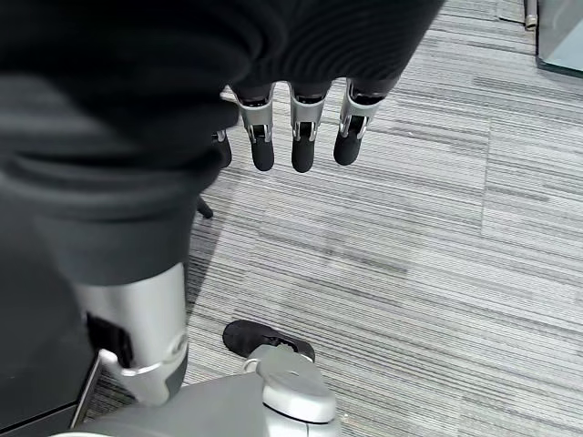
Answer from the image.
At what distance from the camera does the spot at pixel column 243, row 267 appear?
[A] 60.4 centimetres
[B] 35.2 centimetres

A

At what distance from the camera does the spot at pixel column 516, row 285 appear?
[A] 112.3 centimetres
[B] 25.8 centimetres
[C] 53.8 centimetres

C

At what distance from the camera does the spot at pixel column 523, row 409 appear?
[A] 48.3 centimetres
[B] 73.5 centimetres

A

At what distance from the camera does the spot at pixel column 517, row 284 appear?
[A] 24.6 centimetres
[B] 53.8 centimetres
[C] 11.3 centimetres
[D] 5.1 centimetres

B

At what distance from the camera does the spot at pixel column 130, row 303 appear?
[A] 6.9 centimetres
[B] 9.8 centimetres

A

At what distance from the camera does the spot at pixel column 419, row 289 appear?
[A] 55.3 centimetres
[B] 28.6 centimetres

A

